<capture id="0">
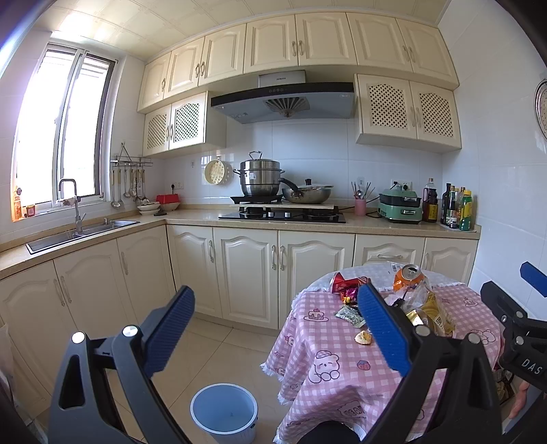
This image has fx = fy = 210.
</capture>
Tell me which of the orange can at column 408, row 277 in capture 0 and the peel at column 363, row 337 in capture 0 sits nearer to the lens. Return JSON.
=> {"answer": "peel"}
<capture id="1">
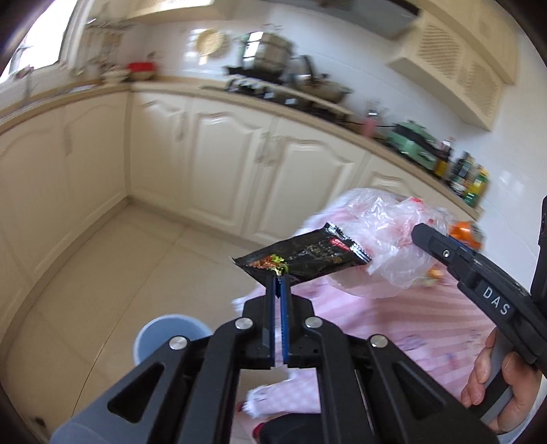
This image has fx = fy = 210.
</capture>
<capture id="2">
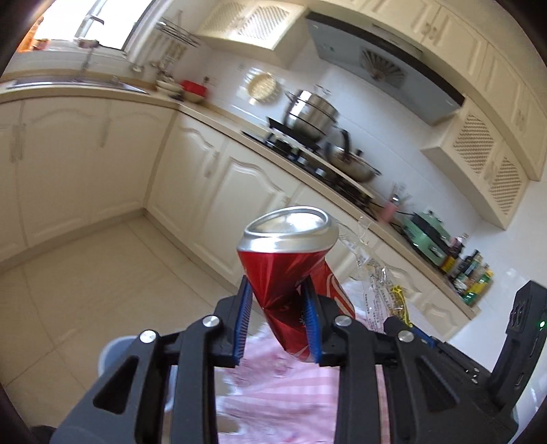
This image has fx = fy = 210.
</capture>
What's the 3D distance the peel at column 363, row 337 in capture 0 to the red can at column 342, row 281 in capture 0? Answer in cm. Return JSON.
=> {"answer_cm": 16}
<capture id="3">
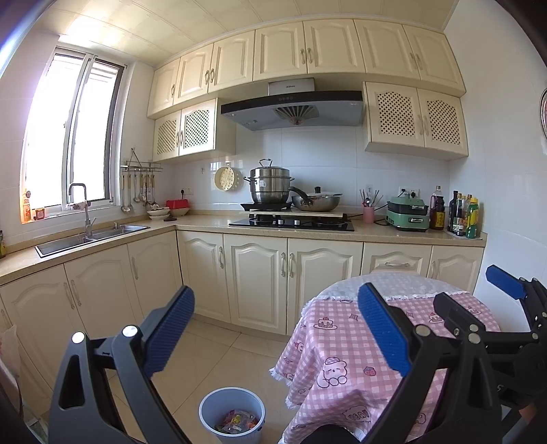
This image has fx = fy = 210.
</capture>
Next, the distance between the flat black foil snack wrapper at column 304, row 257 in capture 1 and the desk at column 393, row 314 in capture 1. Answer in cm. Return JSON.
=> {"answer_cm": 14}
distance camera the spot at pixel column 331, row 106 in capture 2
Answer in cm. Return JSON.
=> {"answer_cm": 97}
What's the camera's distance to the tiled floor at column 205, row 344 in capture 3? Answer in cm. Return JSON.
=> {"answer_cm": 125}
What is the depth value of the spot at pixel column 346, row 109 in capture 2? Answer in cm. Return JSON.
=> {"answer_cm": 119}
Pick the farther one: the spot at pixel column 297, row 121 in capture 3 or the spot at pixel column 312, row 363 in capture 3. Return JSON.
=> {"answer": "spot at pixel column 297, row 121 in capture 3"}
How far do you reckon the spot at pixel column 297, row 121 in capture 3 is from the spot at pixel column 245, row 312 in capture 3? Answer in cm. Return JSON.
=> {"answer_cm": 138}
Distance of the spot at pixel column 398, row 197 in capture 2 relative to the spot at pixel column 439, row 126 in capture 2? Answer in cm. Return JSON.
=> {"answer_cm": 56}
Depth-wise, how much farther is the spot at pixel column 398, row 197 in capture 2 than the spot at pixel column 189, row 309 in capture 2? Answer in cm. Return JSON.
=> {"answer_cm": 22}
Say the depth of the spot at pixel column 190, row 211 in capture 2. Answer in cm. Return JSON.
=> {"answer_cm": 109}
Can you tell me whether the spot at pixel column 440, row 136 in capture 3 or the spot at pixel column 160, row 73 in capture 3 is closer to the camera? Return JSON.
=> {"answer": "spot at pixel column 440, row 136 in capture 3"}
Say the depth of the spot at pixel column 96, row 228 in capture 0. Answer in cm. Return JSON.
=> {"answer_cm": 108}
